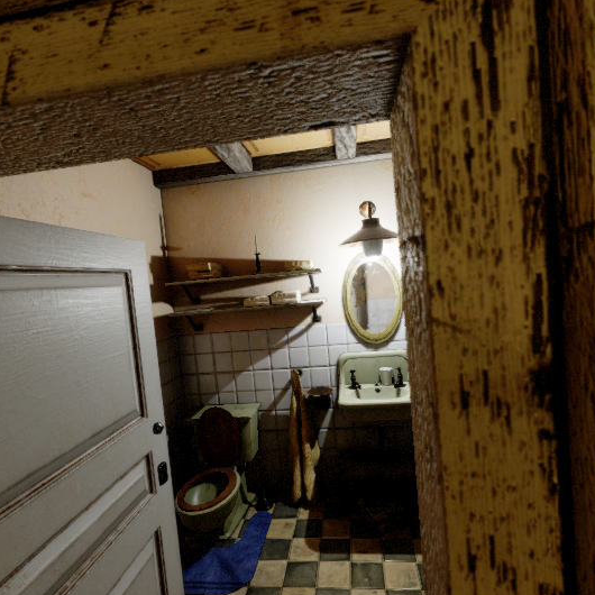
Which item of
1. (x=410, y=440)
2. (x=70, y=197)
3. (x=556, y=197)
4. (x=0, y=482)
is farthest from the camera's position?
(x=410, y=440)

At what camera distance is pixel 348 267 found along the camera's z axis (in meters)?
3.06

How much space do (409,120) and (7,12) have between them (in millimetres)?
532

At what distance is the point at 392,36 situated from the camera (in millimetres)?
406

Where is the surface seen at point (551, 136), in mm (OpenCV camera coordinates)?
(276, -175, 388)

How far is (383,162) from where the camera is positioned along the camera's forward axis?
2.97m

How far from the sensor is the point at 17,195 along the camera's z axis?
6.01 ft

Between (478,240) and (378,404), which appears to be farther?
(378,404)

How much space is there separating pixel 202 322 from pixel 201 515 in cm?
153

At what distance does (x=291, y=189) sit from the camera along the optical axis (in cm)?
310

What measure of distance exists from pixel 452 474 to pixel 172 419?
10.2 ft

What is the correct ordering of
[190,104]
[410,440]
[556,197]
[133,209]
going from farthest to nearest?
1. [410,440]
2. [133,209]
3. [190,104]
4. [556,197]

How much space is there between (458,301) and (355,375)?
2762mm

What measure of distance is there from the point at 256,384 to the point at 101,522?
1.94 meters

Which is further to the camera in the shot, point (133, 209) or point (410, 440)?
point (410, 440)

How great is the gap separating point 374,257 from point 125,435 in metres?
1.99

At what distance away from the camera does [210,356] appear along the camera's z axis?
3.28 metres

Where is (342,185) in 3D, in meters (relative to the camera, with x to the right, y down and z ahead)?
(0.38, -0.94, 3.03)

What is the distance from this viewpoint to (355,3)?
1.34 ft

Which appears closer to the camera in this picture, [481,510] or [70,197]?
[481,510]

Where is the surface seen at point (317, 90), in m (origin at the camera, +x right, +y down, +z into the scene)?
(0.03, -0.29, 0.51)

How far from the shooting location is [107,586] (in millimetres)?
1332

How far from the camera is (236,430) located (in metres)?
2.93
